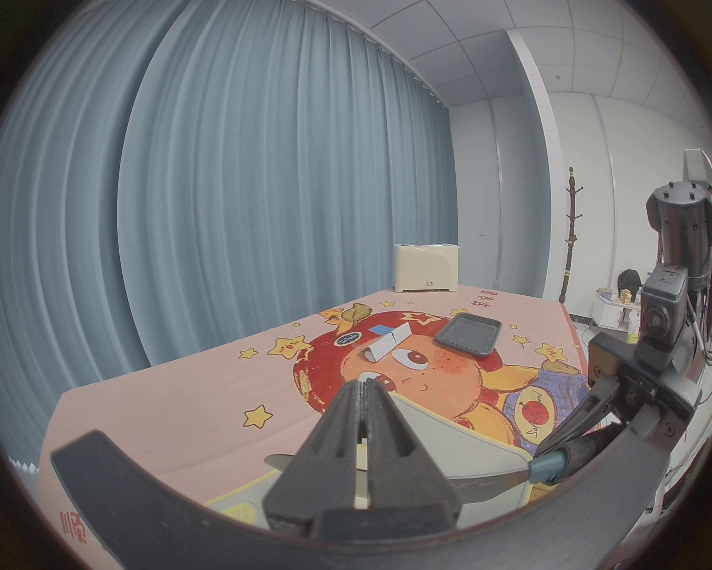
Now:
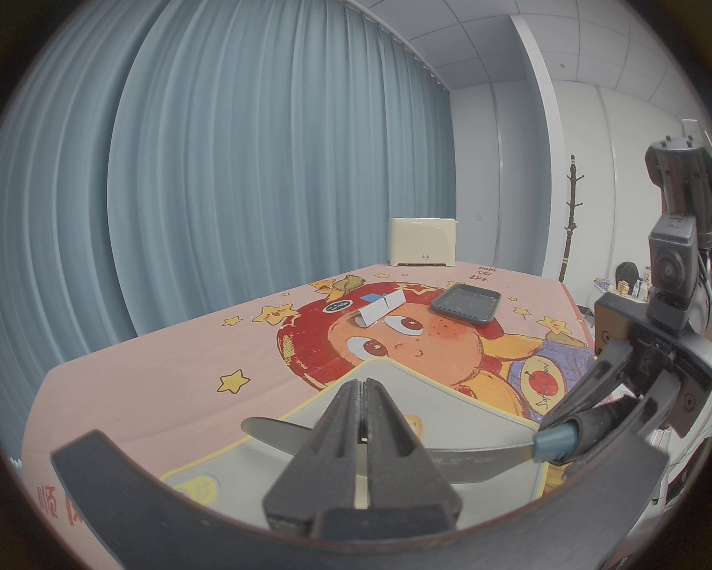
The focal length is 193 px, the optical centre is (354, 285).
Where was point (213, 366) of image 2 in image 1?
[235, 400]
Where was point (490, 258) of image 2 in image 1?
[492, 272]
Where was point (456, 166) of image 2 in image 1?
[457, 183]
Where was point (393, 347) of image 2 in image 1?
[401, 382]
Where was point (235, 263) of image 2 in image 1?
[244, 287]
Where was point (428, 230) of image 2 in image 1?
[432, 257]
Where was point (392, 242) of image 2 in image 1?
[397, 270]
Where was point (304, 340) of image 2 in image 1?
[319, 375]
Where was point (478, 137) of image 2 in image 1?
[477, 154]
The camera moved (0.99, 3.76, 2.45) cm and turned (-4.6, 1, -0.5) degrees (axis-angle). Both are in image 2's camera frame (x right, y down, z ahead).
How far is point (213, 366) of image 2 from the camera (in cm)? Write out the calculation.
Match in image 1: (235, 400)
Lens distortion: too large to triangulate
Estimated depth ≈ 19.9 cm
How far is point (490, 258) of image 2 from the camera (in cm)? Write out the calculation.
Match in image 1: (492, 272)
Lens distortion: too large to triangulate
Estimated depth ≈ 226.2 cm
